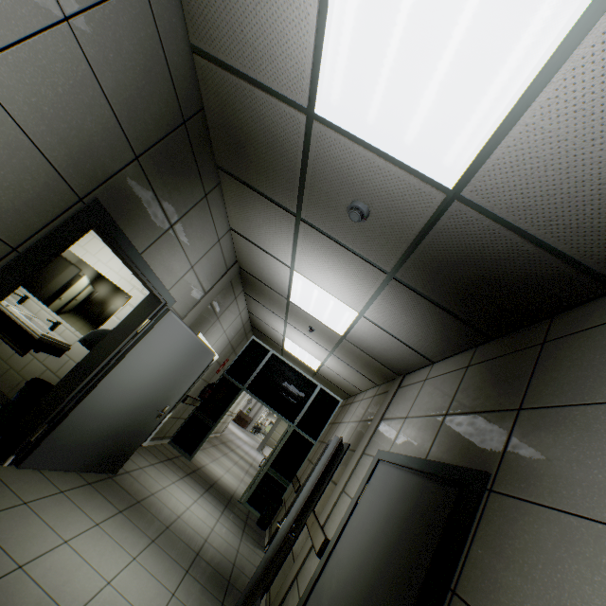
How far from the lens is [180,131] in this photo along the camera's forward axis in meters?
2.39

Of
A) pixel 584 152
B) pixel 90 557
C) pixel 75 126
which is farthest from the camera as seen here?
pixel 90 557

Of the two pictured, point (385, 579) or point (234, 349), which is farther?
point (234, 349)

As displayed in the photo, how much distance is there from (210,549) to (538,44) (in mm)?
5644

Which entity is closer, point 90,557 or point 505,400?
point 505,400

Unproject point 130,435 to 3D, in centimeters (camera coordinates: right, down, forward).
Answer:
(-228, 174, 400)

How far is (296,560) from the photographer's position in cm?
352

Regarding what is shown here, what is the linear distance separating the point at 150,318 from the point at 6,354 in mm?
2236

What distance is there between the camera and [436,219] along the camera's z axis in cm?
196

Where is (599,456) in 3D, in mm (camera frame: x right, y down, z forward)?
(1160, 601, 1184)

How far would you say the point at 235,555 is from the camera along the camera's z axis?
4.46 meters

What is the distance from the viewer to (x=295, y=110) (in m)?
1.95

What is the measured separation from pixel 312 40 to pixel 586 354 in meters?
2.14

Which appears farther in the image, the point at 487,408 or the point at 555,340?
the point at 487,408

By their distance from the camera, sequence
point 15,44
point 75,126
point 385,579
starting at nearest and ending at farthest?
point 15,44, point 75,126, point 385,579

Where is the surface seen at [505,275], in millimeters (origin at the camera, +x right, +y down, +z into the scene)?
(1309, -181, 1962)

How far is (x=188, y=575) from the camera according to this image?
130 inches

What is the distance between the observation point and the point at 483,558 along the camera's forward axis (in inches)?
54.1

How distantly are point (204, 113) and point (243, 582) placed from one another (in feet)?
17.7

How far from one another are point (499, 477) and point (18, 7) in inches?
124

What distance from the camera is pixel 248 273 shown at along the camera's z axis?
15.8 feet

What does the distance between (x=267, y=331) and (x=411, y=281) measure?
492cm

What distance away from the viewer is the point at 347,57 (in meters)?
1.51
